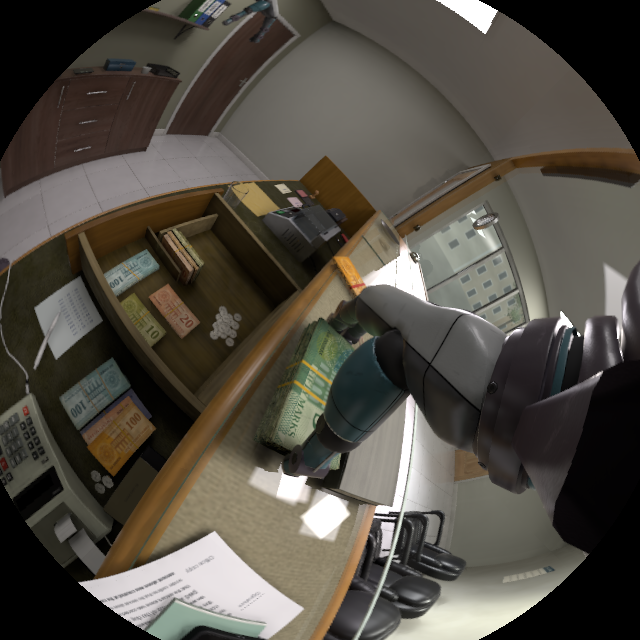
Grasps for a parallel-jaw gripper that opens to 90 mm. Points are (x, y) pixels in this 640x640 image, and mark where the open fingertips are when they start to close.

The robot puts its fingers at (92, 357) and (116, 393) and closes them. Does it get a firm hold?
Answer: No

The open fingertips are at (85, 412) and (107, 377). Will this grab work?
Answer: No

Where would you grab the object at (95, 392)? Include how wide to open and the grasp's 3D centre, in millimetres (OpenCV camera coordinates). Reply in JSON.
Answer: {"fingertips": [[85, 374], [108, 413]], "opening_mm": 89, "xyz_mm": [-424, 141, 230]}

